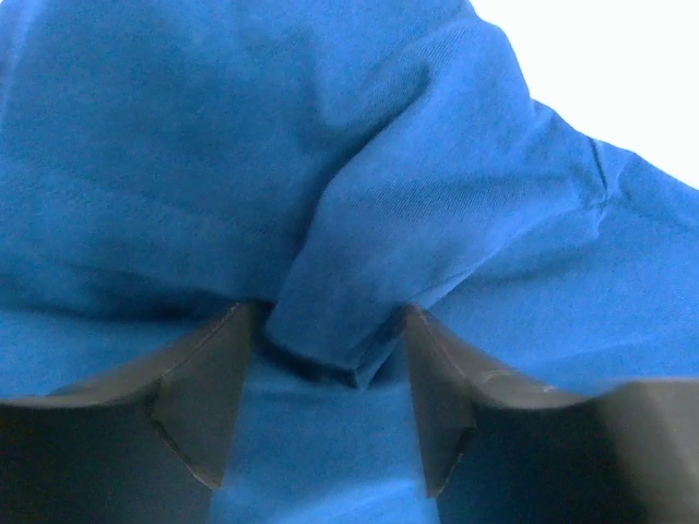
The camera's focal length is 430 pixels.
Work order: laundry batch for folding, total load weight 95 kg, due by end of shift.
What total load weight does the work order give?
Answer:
95 kg
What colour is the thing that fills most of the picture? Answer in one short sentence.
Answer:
It is blue.
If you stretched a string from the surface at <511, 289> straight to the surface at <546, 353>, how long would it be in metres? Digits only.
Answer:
0.033
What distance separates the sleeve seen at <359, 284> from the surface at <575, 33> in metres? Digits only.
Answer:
0.114
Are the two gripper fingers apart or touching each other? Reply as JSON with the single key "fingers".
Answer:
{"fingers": "apart"}
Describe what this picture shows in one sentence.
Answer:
A rumpled blue garment or piece of fabric lies on a white surface, with a folded section of it sitting between two dark gripper fingers at the bottom of the view.
